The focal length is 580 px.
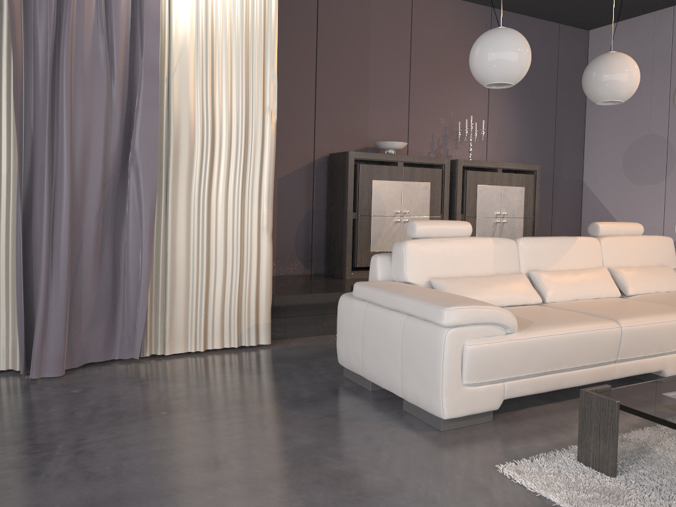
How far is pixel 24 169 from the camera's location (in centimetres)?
301

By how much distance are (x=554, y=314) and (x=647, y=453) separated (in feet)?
2.78

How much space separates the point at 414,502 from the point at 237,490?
573 mm

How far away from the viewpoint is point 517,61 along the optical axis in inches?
112

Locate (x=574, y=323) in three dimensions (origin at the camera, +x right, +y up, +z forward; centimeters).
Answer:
(112, -47, 277)

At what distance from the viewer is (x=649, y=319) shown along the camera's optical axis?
9.84 ft

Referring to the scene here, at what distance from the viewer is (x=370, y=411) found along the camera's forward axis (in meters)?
2.65

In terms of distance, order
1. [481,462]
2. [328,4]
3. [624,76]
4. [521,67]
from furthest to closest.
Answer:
[328,4]
[624,76]
[521,67]
[481,462]

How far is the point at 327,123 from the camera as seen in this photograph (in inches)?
205

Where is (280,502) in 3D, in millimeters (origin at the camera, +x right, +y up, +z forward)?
(-179, -872, 1832)

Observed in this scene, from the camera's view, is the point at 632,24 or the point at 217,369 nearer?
the point at 217,369

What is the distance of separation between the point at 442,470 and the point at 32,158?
2.48m

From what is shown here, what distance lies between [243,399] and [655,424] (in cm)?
187

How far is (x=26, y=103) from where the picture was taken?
3.00m

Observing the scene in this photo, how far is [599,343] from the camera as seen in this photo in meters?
2.80

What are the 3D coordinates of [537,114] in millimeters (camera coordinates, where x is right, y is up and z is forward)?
(2195, 1210, 6427)

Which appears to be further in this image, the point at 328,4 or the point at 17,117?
the point at 328,4

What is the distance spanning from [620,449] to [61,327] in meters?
2.66

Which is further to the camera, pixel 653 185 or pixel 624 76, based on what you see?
pixel 653 185

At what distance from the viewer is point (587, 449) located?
212 cm

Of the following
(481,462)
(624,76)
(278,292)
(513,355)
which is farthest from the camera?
(278,292)

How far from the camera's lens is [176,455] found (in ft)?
7.07

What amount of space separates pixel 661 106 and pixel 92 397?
5.86m
